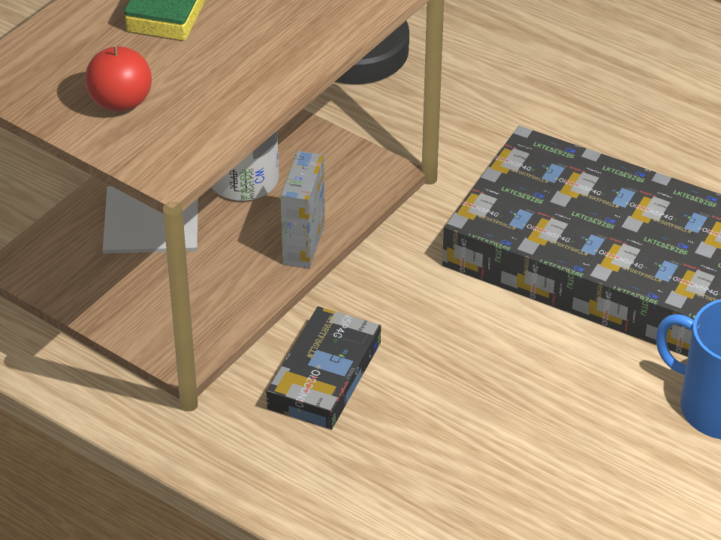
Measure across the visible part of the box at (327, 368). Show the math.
True size ≈ 7.2 cm
Edges: (291, 349), (356, 385)
Size in the image = sqrt((356 - 291)^2 + (385 - 349)^2) = 74 px
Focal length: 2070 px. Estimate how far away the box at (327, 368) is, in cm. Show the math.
Distance from the camera = focal length * true size / size in the image = 2070 * 7.2 / 74 = 201.4 cm
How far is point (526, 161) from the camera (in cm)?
212.5
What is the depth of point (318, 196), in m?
2.056
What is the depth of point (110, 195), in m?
2.143
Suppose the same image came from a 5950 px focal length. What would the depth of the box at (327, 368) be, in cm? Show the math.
Distance from the camera = focal length * true size / size in the image = 5950 * 7.2 / 74 = 578.9 cm
